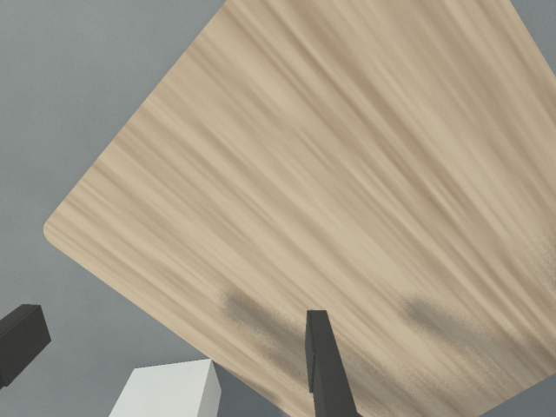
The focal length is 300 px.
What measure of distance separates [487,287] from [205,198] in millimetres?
164

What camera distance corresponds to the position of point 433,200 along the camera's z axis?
5.90 inches

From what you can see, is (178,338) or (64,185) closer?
(64,185)

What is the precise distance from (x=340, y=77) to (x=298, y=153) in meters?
0.038

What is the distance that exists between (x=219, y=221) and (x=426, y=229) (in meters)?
0.108

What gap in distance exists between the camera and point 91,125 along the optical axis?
13.8 cm

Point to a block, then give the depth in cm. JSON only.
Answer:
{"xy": [170, 391], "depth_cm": 16.8}

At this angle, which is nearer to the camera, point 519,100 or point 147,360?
point 519,100

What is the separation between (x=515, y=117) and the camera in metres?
0.136

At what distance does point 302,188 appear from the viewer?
0.147 m

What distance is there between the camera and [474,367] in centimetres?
18.8

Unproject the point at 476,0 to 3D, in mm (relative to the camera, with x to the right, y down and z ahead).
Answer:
(81, -84, 121)

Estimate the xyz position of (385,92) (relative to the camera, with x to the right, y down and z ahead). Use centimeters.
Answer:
(4.8, -5.2, 13.2)

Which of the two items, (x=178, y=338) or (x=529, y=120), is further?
(x=178, y=338)

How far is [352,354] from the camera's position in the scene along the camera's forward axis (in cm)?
18.4

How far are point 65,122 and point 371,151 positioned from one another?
0.143 metres

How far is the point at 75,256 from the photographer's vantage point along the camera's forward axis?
160 millimetres

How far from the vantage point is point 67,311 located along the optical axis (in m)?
0.174
